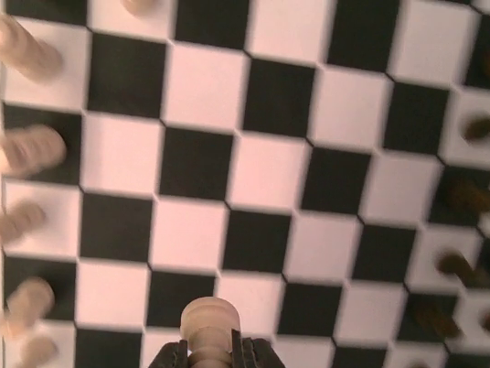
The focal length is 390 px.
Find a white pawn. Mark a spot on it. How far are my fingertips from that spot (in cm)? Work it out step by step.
Where the fingertips would meet: pixel (217, 363), depth ≈ 9.5 cm
White pawn: pixel (12, 46), depth ≈ 13.6 cm
Ahead = object depth − fingertip depth = 13.6 − 9.5 = 4.1 cm
Right of the fingertips ≈ -7.1 cm
Down from the fingertips ≈ -9.6 cm
Straight-line distance = √(ahead² + right² + down²) = √(4.1² + (-7.1)² + (-9.6)²) = 12.6 cm
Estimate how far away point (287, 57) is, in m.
0.19
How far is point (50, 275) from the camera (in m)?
0.20
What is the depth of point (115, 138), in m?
0.19
